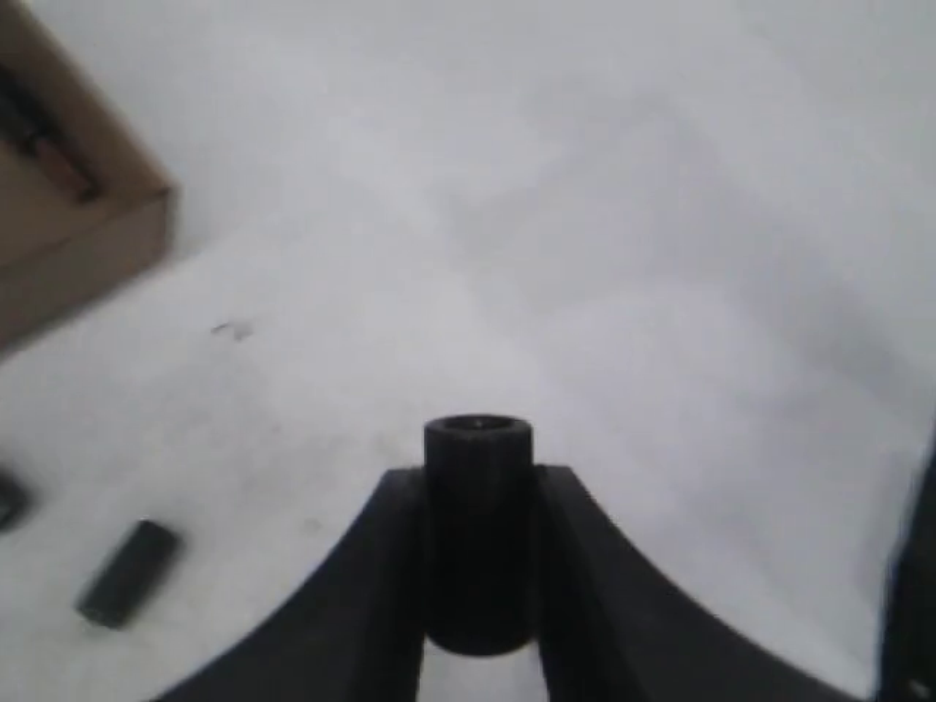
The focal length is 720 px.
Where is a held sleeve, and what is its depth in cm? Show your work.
Position in the image: (478, 440)
Edges: (480, 414), (480, 655)
Span in the image = 655 − 414 = 241 px
Actual span ≈ 3.8 cm
Distance from the camera = focal length × actual span / span in the image = 720 × 3.8 / 241 = 11.4 cm
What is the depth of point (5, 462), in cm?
25.4
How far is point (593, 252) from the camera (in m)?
0.399
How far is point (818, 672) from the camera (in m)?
0.343
